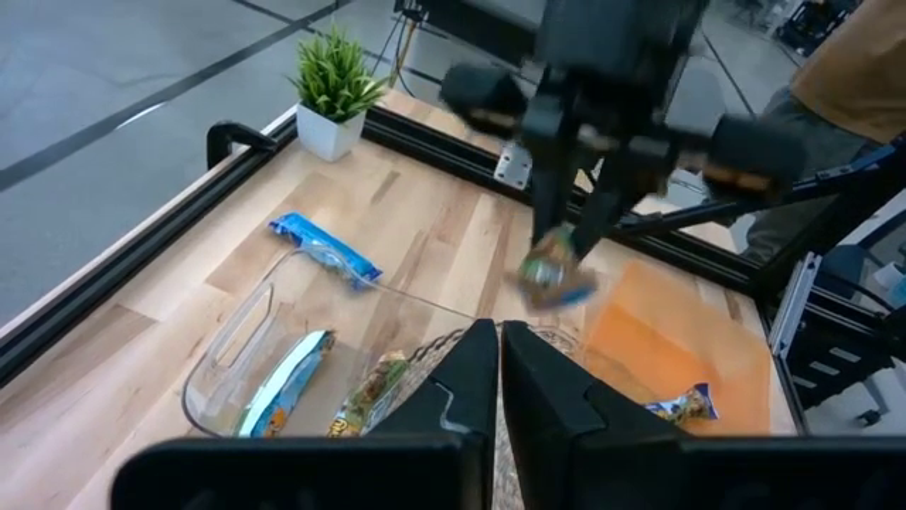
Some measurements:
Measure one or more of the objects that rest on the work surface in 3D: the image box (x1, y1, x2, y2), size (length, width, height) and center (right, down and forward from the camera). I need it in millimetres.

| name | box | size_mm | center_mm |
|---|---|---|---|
| blue snack package | [269, 212, 382, 290] | [129, 28, 18] | [-140, -5, 501] |

